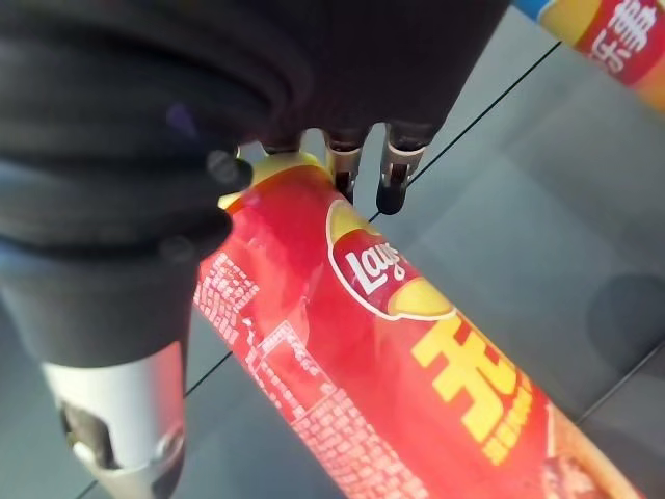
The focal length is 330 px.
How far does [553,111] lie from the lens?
0.264m

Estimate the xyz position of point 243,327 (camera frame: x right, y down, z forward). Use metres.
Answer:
(-0.021, 0.018, 0.095)

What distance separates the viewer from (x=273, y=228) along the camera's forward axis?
0.094 m

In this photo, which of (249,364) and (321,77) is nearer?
(321,77)

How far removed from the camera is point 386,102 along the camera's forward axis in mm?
79

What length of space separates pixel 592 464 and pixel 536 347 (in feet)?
0.642

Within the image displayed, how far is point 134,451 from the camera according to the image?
0.211ft

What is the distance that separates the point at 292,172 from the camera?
102 millimetres

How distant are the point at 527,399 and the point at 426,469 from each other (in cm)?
2.9

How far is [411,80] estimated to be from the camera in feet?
0.240

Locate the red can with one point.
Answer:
[395, 353]

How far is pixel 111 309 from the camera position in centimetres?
5.0

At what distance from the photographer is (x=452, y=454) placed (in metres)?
0.075

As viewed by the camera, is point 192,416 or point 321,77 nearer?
point 321,77

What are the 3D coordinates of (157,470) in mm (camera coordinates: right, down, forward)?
(-34, 44, 70)

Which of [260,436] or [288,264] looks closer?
[288,264]

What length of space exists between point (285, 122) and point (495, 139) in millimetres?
259
